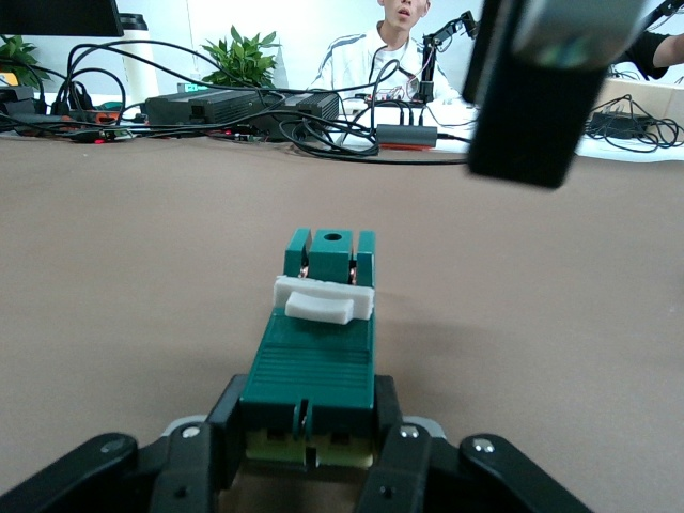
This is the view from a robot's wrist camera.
Looking at this photo, what's the depth of the spot at (247, 330)? Roughly is fine.
=> The spot at (247, 330) lies at roughly 21 centimetres from the camera.
Looking at this photo, what's the depth of the switch at (316, 353)? Roughly is fine.
=> The switch at (316, 353) lies at roughly 15 centimetres from the camera.
Looking at this photo, what's the depth of the spot at (165, 293)? Roughly is fine.
=> The spot at (165, 293) lies at roughly 24 centimetres from the camera.
Looking at this photo, what's the depth of the spot at (482, 195)? Roughly is fine.
=> The spot at (482, 195) lies at roughly 42 centimetres from the camera.
Looking at this photo, what's the depth of the spot at (182, 212)? Roughly is fine.
=> The spot at (182, 212) lies at roughly 36 centimetres from the camera.
Looking at this photo, what's the depth of the spot at (159, 377)? Roughly is fine.
=> The spot at (159, 377) lies at roughly 18 centimetres from the camera.
